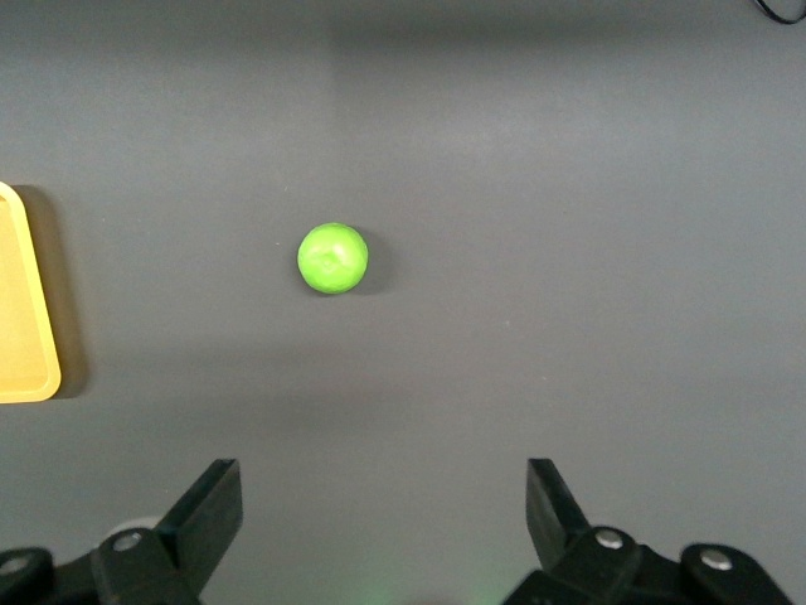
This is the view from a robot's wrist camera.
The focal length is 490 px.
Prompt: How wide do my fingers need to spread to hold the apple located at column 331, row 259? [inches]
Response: ~3.0 in

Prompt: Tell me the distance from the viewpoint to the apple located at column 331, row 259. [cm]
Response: ~50.5 cm

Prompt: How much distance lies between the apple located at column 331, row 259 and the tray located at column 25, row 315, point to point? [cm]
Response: ~40.3 cm

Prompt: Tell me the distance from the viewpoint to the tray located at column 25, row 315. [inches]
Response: ~23.3 in

